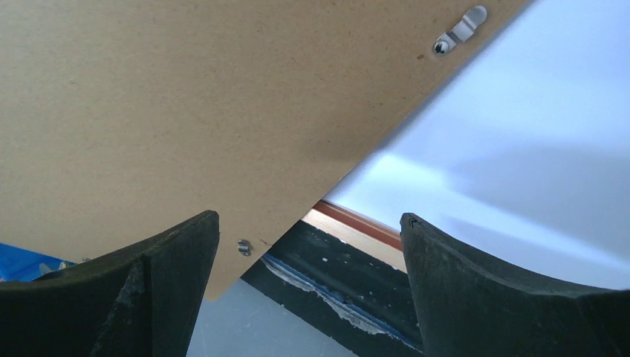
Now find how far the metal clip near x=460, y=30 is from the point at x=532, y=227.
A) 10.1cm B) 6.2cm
A
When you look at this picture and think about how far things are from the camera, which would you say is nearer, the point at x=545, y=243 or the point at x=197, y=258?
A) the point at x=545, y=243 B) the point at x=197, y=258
B
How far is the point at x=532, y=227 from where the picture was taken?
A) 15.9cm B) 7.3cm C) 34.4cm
A
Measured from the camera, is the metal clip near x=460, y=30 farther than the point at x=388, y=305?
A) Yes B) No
B
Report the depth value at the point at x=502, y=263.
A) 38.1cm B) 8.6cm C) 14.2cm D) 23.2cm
B
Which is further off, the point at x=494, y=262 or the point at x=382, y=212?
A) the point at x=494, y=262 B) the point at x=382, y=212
B
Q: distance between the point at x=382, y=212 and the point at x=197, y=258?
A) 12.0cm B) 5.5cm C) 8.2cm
A
